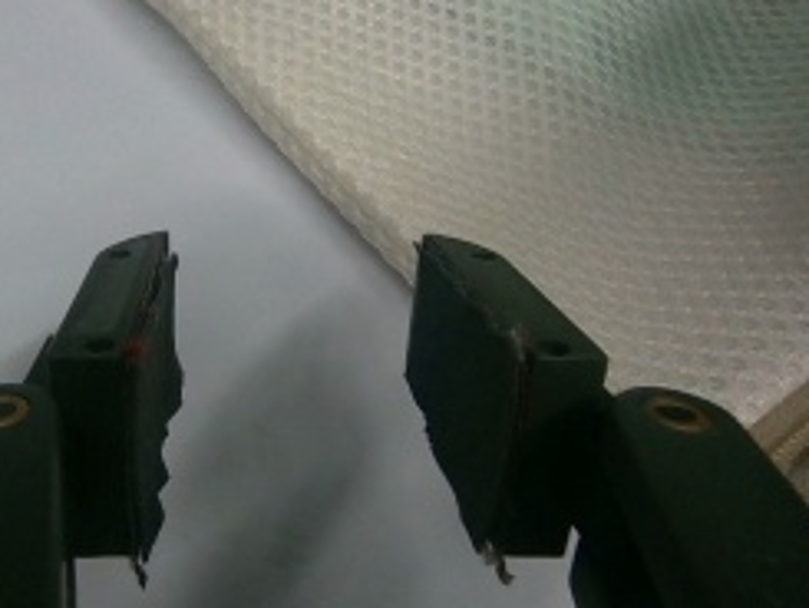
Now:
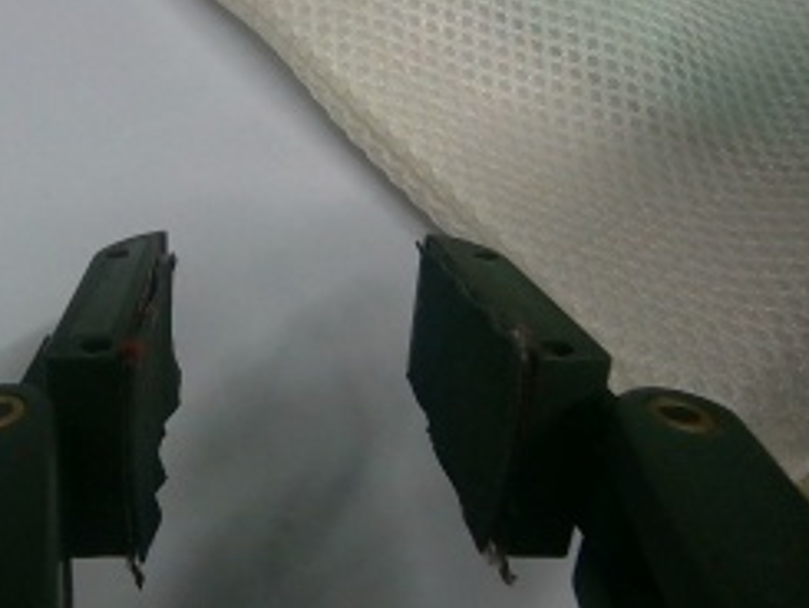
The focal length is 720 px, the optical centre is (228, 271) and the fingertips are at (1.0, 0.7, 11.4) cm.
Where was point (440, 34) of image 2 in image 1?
[352, 21]
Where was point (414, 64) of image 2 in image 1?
[324, 52]
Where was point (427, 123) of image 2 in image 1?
[334, 112]
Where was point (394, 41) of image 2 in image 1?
[304, 29]
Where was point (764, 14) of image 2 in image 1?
[689, 0]
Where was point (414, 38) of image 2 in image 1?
[325, 25]
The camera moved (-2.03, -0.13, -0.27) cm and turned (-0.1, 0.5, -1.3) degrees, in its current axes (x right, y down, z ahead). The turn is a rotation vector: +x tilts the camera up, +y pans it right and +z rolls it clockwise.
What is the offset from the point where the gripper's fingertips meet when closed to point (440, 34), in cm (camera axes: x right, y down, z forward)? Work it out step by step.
Match in image 1: (352, 21)
Lens distortion: small
With the camera's turn undone = (352, 21) rotated by (0.1, -0.5, 1.3) degrees = (351, 23)
Shift in x = 351 - 440 = -89 px
Pixels from centre = 351 - 228 = 123 px
Depth = (focal length · move right - pixels from centre · move ahead) / shift = (720 · (-2.03) - 123 · (-0.27)) / (-89) = (-1461.6 - (-33.21)) / (-89) = -1428.39 / (-89) = 16.0 cm
Right of the camera = (x - centre x) · depth / focal length = (440 - 228) · 16.0 / 720 = 4.7 cm
Down from the camera = (y - centre y) · depth / focal length = (34 - 271) · 16.0 / 720 = -5.3 cm
Offset = (right, down, depth) - fingertips = (4.7, -5.3, 16.0) - (1.0, 0.7, 11.4) = (3.7, -6.0, 4.6) cm
Would closing now pinch that exact spot? no
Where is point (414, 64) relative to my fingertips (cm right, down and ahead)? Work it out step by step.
Match in image 1: (324, 52)
Lens distortion: small
With the camera's turn undone = (324, 52) rotated by (0.1, -0.5, 1.3) degrees = (323, 53)
Shift in x = 323 - 414 = -91 px
Pixels from centre = 323 - 228 = 95 px
Depth = (focal length · move right - pixels from centre · move ahead) / shift = (720 · (-2.03) - 95 · (-0.27)) / (-91) = (-1461.6 - (-25.65)) / (-91) = -1435.95 / (-91) = 15.8 cm
Right of the camera = (x - centre x) · depth / focal length = (414 - 228) · 15.8 / 720 = 4.1 cm
Down from the camera = (y - centre y) · depth / focal length = (64 - 271) · 15.8 / 720 = -4.5 cm
Offset = (right, down, depth) - fingertips = (4.1, -4.5, 15.8) - (1.0, 0.7, 11.4) = (3.1, -5.2, 4.4) cm
Would closing now pinch that exact spot? no
